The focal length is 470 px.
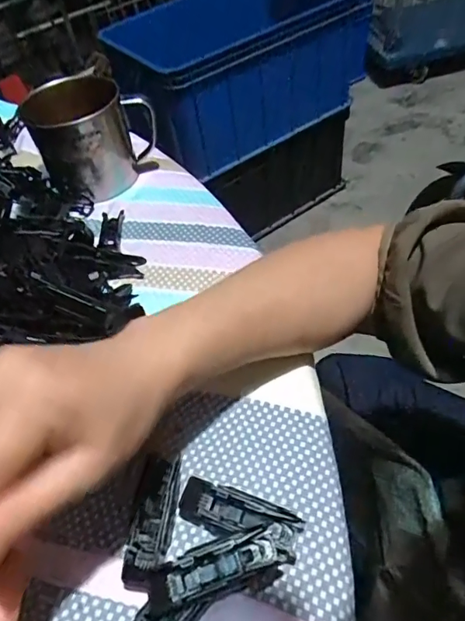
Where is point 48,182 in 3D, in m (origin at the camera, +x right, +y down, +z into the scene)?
(-0.188, -0.131, 0.468)

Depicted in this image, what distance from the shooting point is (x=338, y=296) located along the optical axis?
315 millimetres

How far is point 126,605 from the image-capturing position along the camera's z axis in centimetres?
24.8

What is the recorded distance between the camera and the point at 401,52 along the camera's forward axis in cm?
185.5

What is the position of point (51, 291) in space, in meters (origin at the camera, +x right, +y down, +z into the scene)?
(-0.130, -0.014, 0.333)

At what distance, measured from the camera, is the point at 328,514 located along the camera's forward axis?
0.264 metres

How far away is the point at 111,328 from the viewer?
341mm

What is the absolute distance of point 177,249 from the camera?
1.338 feet

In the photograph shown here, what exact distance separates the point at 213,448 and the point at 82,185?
29.8 centimetres

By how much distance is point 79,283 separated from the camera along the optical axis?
0.367 m

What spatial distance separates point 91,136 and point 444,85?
2.101 m

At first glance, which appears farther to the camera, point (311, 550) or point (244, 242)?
point (244, 242)

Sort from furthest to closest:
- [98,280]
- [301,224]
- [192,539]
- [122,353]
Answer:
[301,224]
[98,280]
[192,539]
[122,353]

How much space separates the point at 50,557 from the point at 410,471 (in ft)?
1.209

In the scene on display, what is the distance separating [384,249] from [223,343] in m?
0.139

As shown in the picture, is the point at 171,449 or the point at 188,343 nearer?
the point at 188,343

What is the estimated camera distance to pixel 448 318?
28.9 cm

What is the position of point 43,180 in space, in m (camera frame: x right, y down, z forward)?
(-0.193, -0.132, 0.467)

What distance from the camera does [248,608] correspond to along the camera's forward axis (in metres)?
0.241

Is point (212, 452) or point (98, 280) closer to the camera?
point (212, 452)

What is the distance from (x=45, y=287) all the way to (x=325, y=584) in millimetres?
256

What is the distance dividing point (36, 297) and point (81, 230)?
0.087 metres

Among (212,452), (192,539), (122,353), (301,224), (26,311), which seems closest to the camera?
(122,353)
